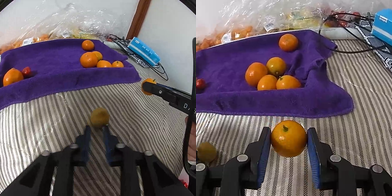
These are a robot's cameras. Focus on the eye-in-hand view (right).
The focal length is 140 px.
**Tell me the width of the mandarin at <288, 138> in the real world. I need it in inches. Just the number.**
1.1

